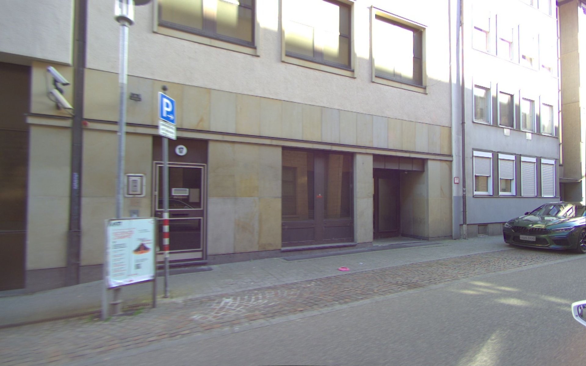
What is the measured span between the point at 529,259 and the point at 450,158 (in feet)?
14.3

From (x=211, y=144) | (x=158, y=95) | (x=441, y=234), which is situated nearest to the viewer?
(x=158, y=95)

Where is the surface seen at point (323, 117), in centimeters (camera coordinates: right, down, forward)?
(77, -180, 835)

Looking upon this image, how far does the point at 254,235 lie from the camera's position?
7354 millimetres

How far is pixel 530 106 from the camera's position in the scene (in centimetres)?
1325

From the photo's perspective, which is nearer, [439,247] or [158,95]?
[158,95]

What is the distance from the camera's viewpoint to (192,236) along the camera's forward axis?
8.50 meters

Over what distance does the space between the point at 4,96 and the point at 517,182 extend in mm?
16525

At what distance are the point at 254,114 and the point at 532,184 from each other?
13.0 m

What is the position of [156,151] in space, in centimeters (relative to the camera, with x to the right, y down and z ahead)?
(-301, -70, 649)

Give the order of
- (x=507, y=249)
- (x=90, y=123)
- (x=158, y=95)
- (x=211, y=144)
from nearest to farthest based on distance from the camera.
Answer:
(x=158, y=95) < (x=90, y=123) < (x=211, y=144) < (x=507, y=249)

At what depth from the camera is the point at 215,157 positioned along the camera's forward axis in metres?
6.96

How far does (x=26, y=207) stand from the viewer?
17.7 ft

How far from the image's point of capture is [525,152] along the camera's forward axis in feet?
42.5

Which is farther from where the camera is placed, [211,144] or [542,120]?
[542,120]

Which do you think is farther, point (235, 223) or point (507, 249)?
point (507, 249)

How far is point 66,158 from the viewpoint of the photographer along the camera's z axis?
572 cm

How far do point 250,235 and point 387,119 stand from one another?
18.0ft

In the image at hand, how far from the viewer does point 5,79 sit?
561 cm

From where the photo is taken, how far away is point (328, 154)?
8930mm

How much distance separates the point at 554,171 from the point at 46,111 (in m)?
18.9

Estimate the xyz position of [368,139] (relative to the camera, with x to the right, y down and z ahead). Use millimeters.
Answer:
(2197, -1318, 9043)

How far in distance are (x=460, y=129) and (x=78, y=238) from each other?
11733 mm
